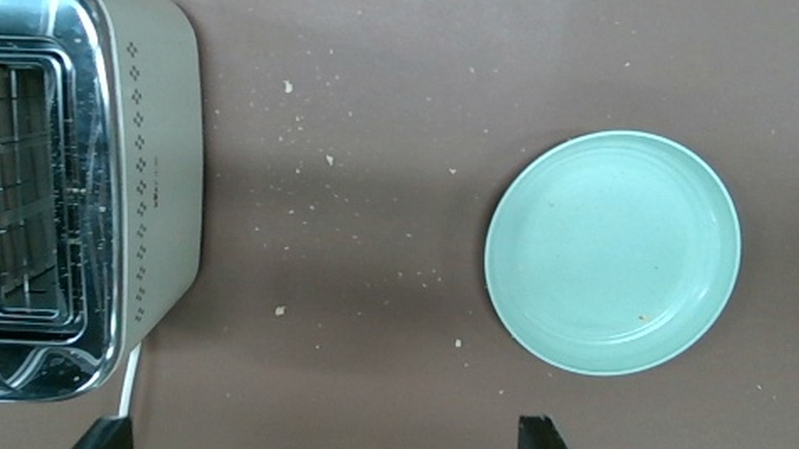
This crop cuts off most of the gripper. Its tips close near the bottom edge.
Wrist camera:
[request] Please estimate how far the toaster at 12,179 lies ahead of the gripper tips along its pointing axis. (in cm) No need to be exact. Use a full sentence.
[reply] For the fingertips to be even with the toaster at 12,179, the arm must advance 20 centimetres.
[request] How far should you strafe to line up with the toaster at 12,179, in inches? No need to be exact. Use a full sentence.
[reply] Lining my fingers up with the toaster at 12,179 takes a sideways move of 7 inches left.
